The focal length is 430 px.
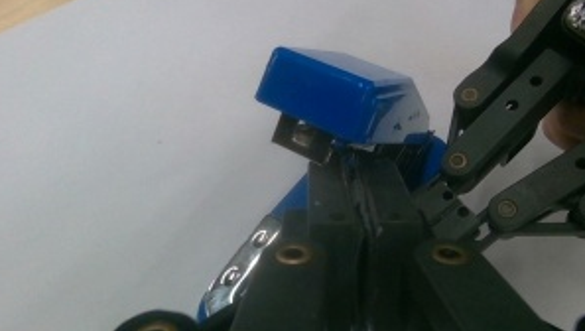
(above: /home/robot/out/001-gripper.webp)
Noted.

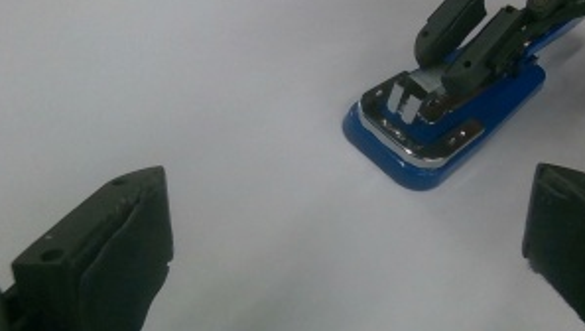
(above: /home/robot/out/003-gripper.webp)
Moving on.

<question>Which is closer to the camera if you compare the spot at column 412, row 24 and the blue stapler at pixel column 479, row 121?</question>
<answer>the blue stapler at pixel column 479, row 121</answer>
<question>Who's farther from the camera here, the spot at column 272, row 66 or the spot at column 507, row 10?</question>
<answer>the spot at column 272, row 66</answer>
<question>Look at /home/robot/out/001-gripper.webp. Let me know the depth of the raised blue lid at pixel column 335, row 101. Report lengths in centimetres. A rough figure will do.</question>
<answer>about 9 cm</answer>
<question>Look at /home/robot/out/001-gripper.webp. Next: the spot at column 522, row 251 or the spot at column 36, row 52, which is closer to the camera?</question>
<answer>the spot at column 522, row 251</answer>
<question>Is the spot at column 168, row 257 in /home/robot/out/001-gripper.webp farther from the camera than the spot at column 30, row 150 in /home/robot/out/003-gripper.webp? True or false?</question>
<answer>false</answer>
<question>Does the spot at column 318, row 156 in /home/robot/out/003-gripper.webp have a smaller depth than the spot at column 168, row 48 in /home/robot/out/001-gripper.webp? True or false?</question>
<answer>true</answer>
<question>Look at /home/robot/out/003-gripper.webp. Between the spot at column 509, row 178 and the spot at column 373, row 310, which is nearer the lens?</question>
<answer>the spot at column 373, row 310</answer>
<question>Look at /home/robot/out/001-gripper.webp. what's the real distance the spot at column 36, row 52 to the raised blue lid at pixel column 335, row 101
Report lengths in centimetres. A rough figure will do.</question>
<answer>about 23 cm</answer>
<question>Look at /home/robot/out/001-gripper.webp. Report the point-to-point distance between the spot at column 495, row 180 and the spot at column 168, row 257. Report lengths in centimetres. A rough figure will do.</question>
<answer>about 15 cm</answer>
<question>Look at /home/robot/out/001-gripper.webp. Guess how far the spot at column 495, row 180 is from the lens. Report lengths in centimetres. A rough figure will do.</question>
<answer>about 20 cm</answer>
